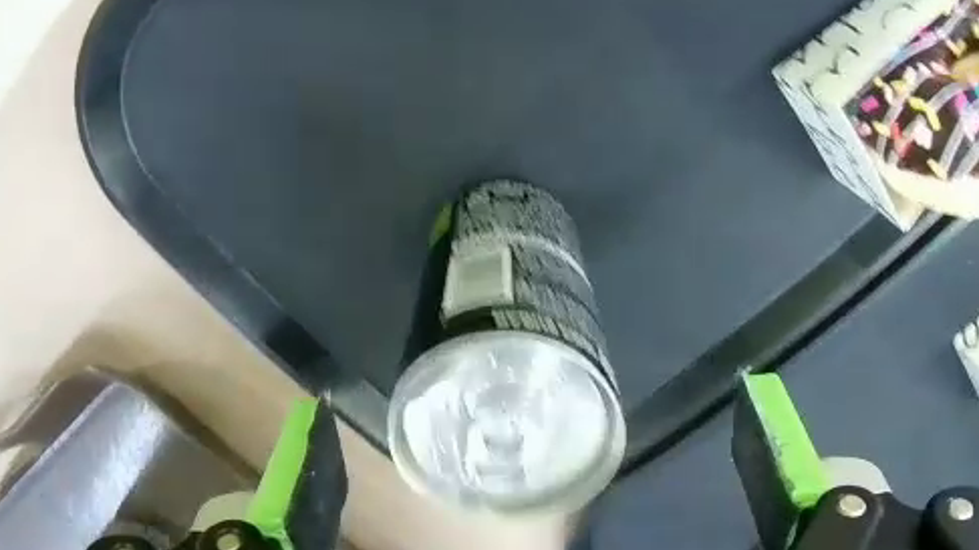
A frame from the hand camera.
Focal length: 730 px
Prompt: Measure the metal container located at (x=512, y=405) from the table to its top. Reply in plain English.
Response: It's 0.119 m tall.

